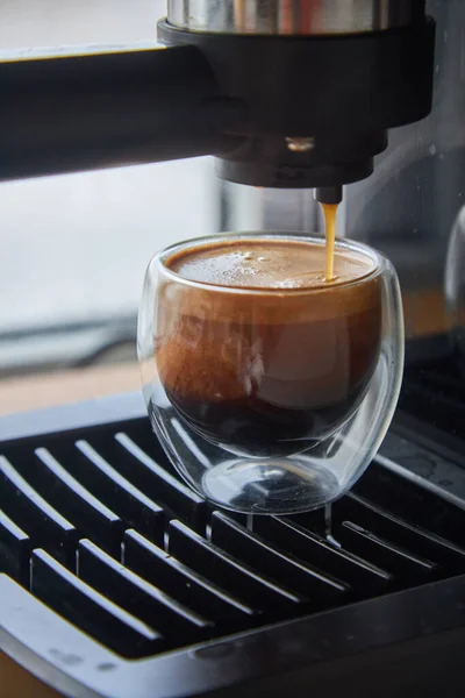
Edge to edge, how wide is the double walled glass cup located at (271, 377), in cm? Close to 7.7 cm.
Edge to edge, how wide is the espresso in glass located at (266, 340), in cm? Close to 6.7 cm.
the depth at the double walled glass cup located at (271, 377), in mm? Looks like 536 mm.
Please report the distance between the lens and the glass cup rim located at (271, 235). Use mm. It's 589 mm away.
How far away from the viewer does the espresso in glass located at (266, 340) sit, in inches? Estimated at 21.0 in.
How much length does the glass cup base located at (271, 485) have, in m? Somewhere around 0.043 m.
